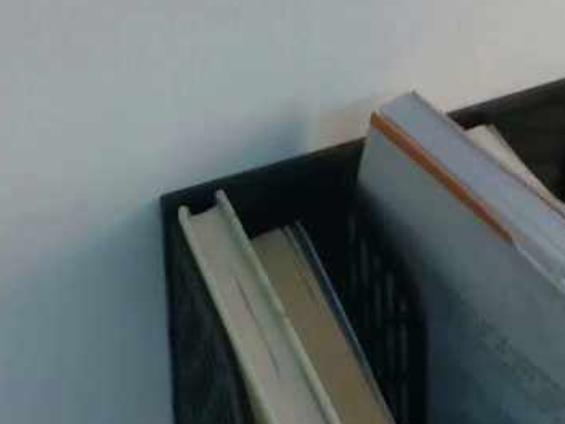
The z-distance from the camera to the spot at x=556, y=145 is 49.1 centimetres.
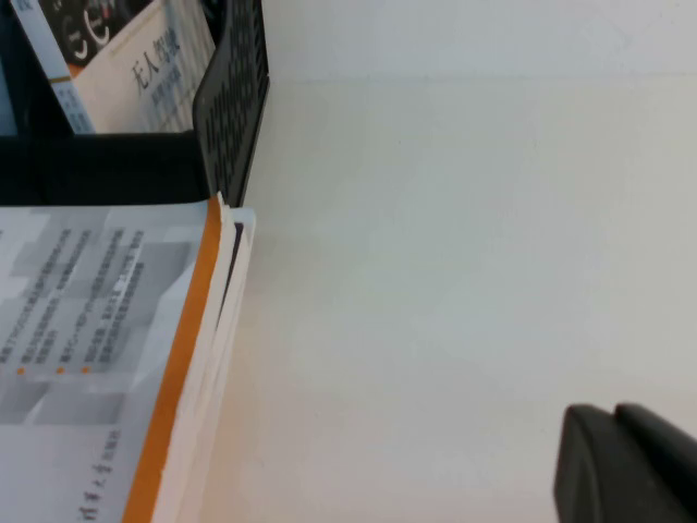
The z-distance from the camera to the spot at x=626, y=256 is 40.2 centimetres.
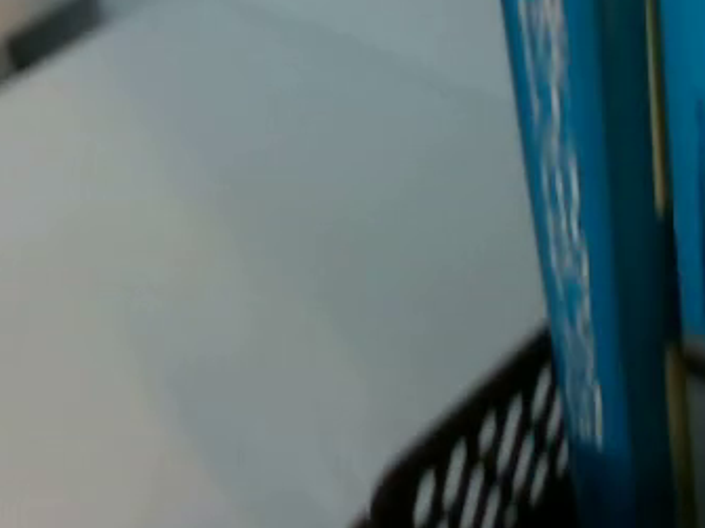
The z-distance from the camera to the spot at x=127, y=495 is 44.3 centimetres.
